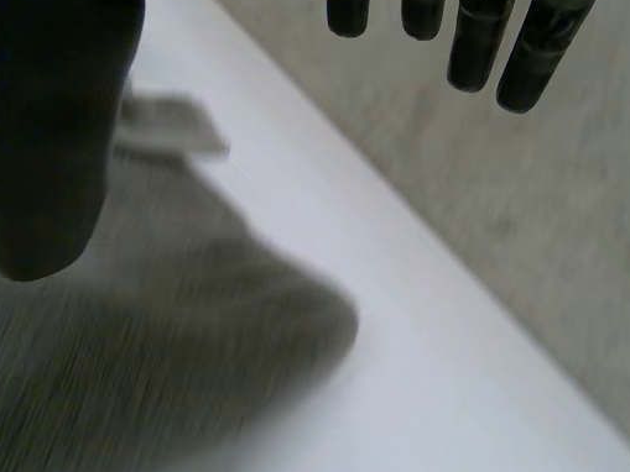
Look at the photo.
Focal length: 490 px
Distance of the spot at 431,92 from the lens, in cm? Tell me briefly. Looks like 62.4 cm.
Estimate depth: the spot at 255,72. I need it in cm. Tell me briefly. Roughly 66.3 cm from the viewpoint.
Based on this photo, what's the distance between the spot at 255,72 and the spot at 305,40, in cm? Tell me briefly. roughly 10.5 cm
Work out how far the spot at 345,59 is from the spot at 488,247. I need it in cm. Tell me briefly. About 32.5 cm.
distance from camera to the spot at 305,40, in cm? Tell me briefly. Close to 71.1 cm.
How far back from the lens is the spot at 342,75, in cm? Tell me briefly. Close to 68.6 cm.
